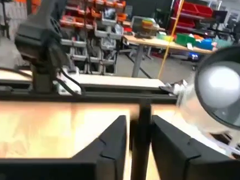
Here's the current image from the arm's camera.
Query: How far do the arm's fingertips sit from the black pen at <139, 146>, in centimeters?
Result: 1.8 cm
